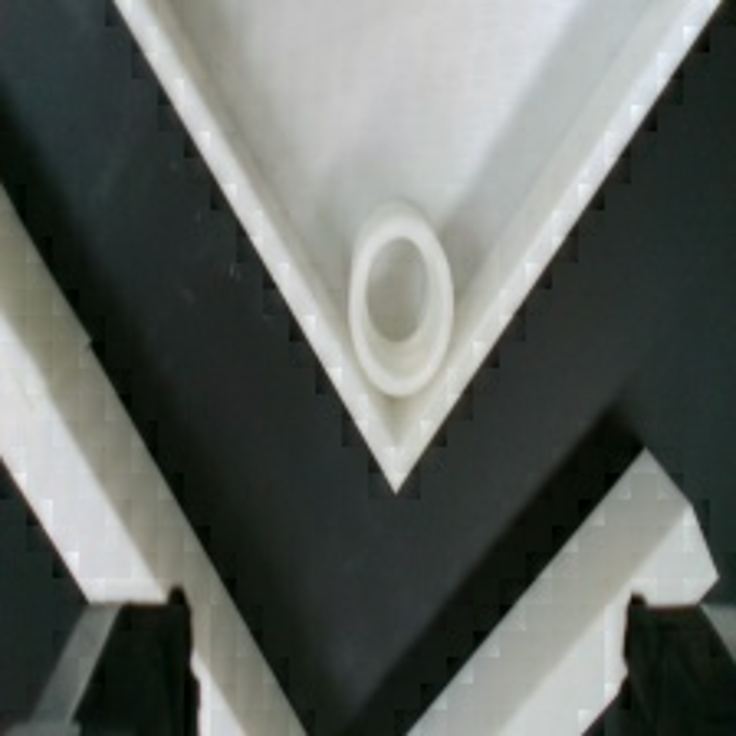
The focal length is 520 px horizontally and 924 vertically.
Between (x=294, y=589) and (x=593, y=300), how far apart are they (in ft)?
0.43

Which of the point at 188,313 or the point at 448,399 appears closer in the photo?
the point at 448,399

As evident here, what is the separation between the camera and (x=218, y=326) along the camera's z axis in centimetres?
18.8

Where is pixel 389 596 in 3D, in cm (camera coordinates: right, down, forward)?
(0.6, 5.3, 20.9)

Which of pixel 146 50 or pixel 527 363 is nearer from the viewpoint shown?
pixel 146 50

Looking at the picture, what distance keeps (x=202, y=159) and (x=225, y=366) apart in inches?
1.65

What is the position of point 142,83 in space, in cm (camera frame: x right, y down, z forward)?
(-7.6, -5.2, 17.3)

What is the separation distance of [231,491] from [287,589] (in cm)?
3.2

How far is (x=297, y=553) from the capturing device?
0.20 m

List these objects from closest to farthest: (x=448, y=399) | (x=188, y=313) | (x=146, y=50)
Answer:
(x=146, y=50) < (x=448, y=399) < (x=188, y=313)

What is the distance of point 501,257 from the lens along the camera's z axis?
17.5 centimetres

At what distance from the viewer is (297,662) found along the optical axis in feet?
0.69

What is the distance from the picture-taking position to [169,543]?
0.18m

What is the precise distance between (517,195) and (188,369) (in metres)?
0.12

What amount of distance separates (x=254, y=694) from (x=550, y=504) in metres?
0.12

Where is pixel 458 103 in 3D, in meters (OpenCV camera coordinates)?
(0.029, -0.049, 0.176)

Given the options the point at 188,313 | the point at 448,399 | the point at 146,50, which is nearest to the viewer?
the point at 146,50

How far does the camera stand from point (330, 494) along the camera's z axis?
0.657ft

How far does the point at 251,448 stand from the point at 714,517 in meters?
0.18

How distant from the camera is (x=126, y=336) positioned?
0.19 metres

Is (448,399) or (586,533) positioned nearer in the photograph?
(448,399)

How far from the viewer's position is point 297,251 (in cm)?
16.9

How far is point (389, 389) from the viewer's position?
16.1cm
